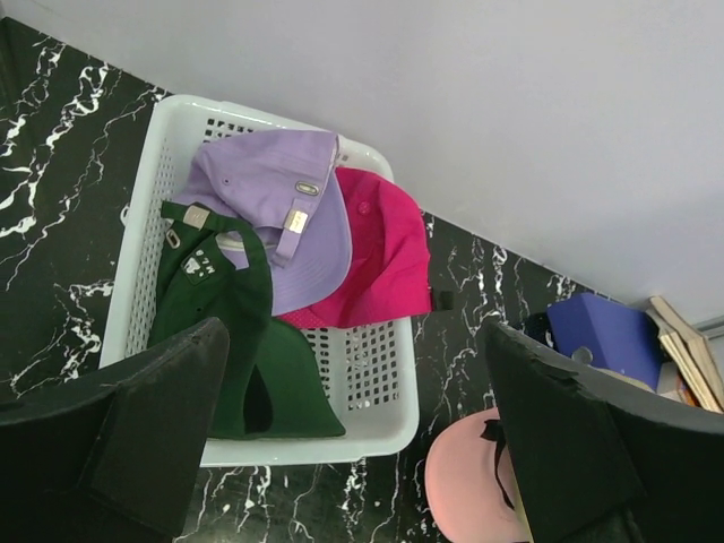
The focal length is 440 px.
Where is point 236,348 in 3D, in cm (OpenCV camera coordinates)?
(-9.8, 5.7, 34.1)

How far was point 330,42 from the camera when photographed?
469 mm

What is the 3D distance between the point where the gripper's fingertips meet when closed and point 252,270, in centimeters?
24.2

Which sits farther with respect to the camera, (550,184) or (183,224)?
(550,184)

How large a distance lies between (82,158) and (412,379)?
424 mm

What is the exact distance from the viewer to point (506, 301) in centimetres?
67.5

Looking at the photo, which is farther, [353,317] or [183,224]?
[353,317]

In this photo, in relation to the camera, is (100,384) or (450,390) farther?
(450,390)

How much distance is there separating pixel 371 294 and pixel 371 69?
252mm

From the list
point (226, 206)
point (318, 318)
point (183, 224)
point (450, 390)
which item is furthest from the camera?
point (450, 390)

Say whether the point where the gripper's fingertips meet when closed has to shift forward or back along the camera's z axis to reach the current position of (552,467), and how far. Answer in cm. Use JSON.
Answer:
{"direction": "back", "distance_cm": 5.0}

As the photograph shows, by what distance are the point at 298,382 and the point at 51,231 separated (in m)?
0.287

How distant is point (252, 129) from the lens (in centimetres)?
47.9

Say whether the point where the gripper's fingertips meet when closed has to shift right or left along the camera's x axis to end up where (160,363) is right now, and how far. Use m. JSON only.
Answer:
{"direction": "left", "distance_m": 0.044}

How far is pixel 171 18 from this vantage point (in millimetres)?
475

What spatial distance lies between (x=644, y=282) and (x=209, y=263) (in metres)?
0.716

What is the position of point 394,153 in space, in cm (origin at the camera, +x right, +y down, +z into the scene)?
(4.1, -16.3, 58.9)

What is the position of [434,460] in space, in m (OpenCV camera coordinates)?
(0.075, 0.195, 0.461)

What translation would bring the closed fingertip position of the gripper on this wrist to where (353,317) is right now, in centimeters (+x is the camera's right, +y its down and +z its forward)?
(-0.9, 2.5, 32.0)

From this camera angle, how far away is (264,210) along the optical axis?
43.6 centimetres

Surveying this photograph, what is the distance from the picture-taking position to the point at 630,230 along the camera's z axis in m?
0.647

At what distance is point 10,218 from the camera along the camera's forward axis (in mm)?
421

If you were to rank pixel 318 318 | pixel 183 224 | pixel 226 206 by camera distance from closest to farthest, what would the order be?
pixel 183 224
pixel 226 206
pixel 318 318

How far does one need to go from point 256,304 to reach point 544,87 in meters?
0.381

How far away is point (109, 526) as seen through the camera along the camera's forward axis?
0.079 m

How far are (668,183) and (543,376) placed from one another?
593mm

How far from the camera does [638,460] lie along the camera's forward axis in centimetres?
7.0
